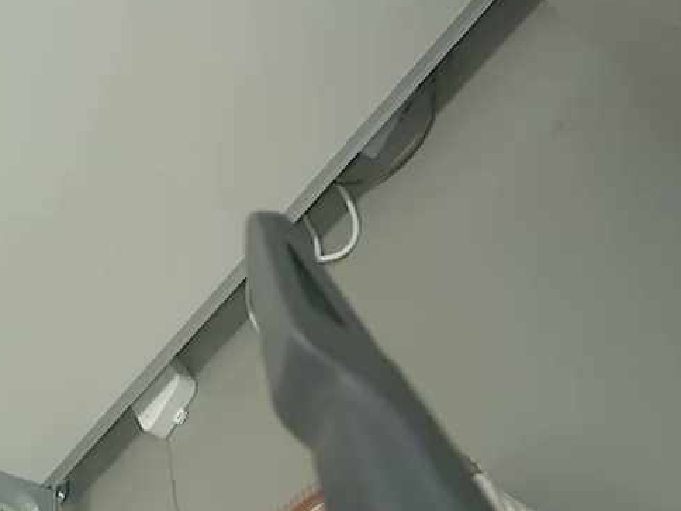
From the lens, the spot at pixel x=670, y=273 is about 598 millimeters away.
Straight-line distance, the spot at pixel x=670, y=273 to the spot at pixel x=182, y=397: 581 millimeters.
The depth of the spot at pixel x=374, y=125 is 791 millimeters.
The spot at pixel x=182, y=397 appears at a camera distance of 928 millimeters.
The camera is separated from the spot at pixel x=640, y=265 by 615 millimeters.
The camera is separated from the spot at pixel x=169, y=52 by 652 millimeters.
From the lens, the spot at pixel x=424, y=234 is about 777 millimeters away.
